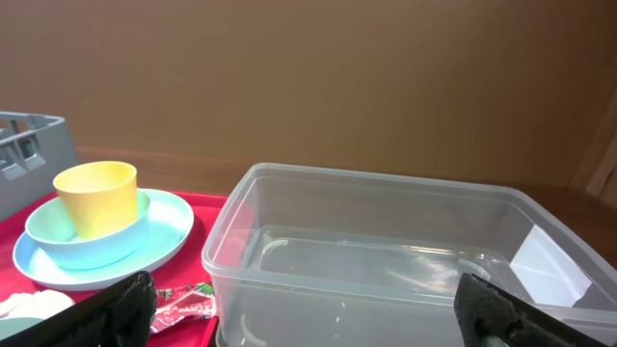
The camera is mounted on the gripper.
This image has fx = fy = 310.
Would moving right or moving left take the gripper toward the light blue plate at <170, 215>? left
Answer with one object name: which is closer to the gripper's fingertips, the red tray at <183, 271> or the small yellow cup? red tray
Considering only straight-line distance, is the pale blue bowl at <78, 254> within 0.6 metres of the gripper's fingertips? yes
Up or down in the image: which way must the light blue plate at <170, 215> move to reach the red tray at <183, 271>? down
